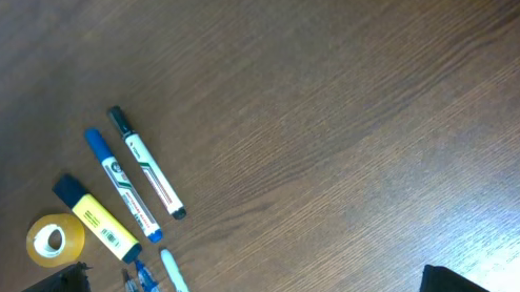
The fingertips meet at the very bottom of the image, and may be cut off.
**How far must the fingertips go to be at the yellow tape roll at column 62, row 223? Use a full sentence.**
Right now, the yellow tape roll at column 62, row 223 is 33.3 cm from the gripper tips.

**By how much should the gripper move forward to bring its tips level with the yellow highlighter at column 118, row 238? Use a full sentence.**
The forward distance from the fingertips along the gripper's pointing direction to the yellow highlighter at column 118, row 238 is 20.8 cm.

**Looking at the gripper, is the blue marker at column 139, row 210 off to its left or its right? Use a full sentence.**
To center on the blue marker at column 139, row 210, the arm must translate left.

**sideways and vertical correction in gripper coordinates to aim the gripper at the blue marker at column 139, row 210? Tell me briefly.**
Move 12.3 cm to the left and 12.2 cm down.

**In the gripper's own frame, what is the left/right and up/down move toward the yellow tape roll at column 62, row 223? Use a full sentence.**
Move the gripper 20.7 cm to the left and 13.9 cm down.

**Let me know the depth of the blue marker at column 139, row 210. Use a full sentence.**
In camera coordinates, the blue marker at column 139, row 210 has a depth of 34.7 cm.

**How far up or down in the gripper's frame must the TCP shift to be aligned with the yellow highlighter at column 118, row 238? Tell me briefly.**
Move the gripper 14.9 cm down.

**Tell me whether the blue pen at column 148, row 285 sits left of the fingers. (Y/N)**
Y

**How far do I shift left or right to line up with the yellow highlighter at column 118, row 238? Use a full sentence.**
Measured sideways from the fingers, the position of the yellow highlighter at column 118, row 238 is 14.5 cm to the left.

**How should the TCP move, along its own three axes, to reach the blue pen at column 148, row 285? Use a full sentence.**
Move the gripper 11.4 cm to the left, 19.3 cm down and 19.0 cm forward.

